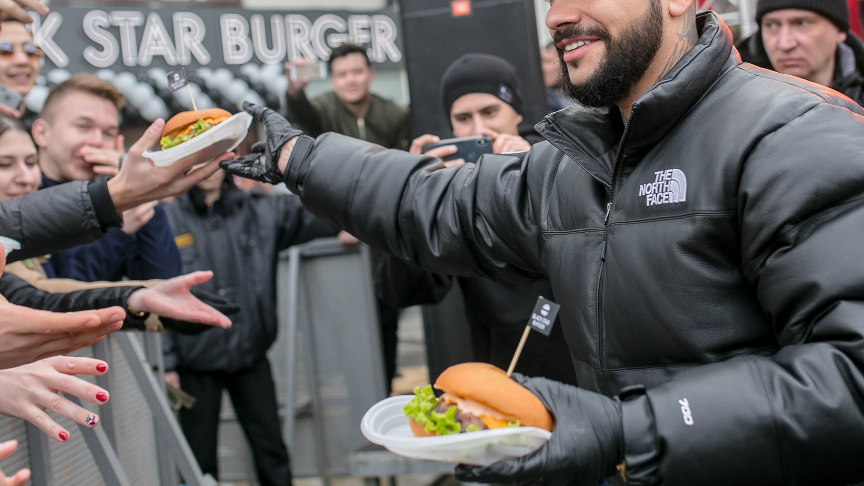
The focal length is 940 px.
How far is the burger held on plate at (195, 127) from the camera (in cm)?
273.8
